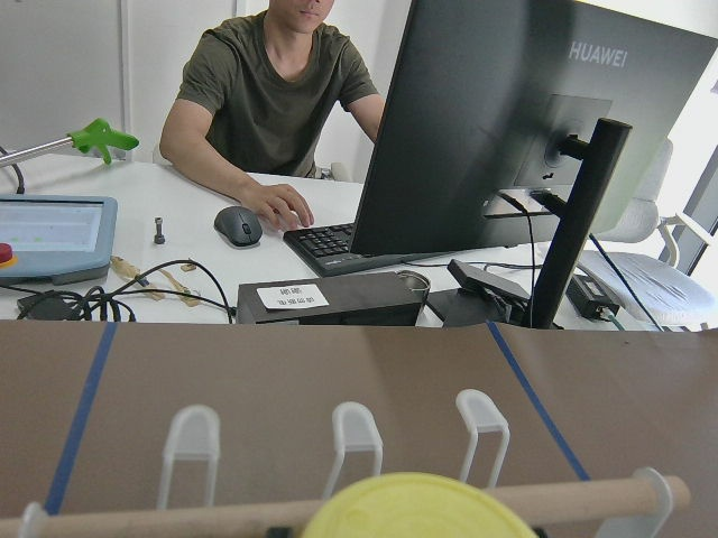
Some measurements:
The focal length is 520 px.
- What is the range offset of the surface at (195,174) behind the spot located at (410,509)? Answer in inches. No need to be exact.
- 35 inches
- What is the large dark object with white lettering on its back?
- It is a Huawei computer monitor seen from behind.
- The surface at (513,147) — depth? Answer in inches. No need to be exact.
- 25 inches
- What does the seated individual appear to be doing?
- Working at a computer.
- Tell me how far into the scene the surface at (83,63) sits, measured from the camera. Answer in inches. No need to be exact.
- 80 inches
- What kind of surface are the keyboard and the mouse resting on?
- They are resting on a white desk.
